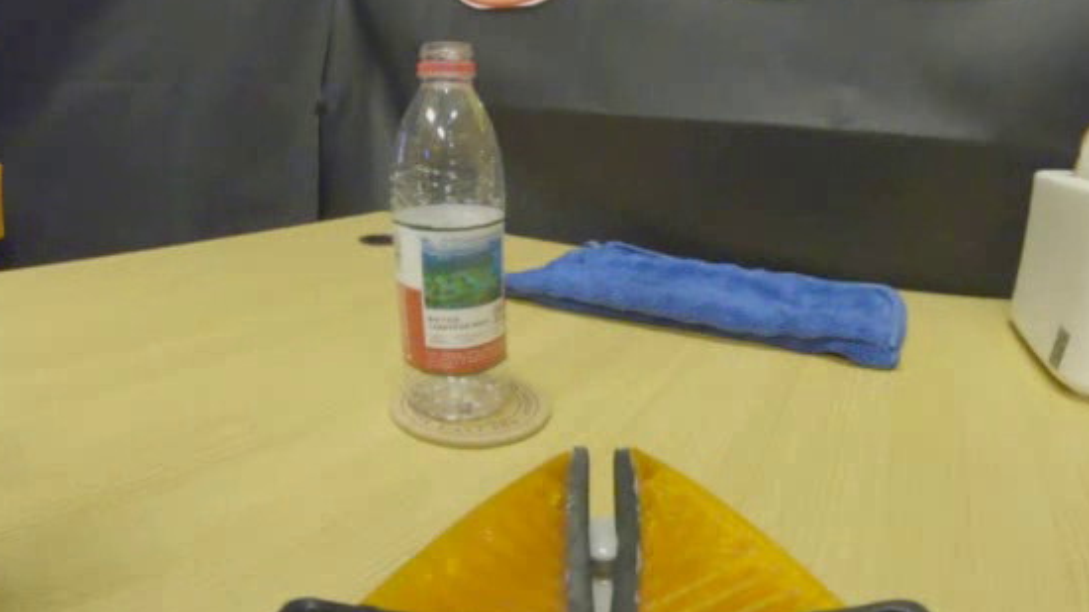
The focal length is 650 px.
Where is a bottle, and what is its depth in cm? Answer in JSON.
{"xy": [442, 195], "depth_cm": 32.4}
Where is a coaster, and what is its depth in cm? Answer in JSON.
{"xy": [513, 422], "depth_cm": 35.5}
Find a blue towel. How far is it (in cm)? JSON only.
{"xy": [830, 317], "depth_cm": 50.2}
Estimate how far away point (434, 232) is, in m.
0.33
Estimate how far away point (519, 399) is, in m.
0.39
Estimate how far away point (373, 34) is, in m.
1.21
